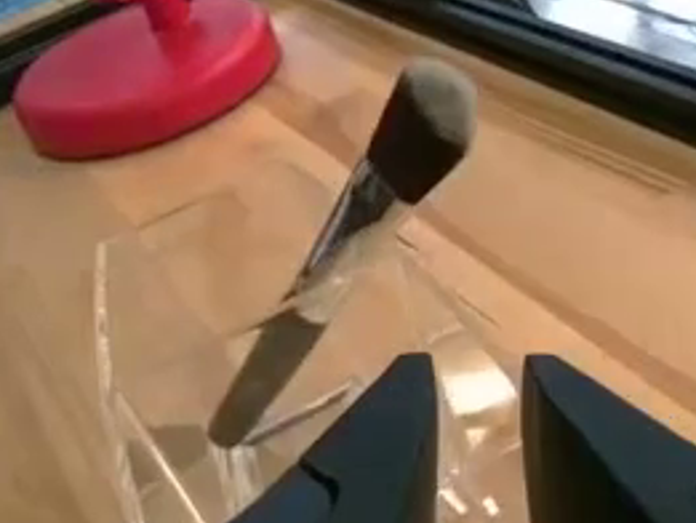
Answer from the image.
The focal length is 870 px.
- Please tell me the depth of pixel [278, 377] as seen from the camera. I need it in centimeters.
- Estimated at 22.7 centimeters.
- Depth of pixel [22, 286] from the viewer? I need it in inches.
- Roughly 14.6 inches from the viewpoint.
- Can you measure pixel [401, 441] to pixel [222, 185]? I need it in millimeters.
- About 323 millimeters apart.
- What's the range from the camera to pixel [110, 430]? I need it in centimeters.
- I'd estimate 28.6 centimeters.
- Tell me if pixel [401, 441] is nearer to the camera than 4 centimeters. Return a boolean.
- False
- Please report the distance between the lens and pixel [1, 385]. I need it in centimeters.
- That's 32.0 centimeters.
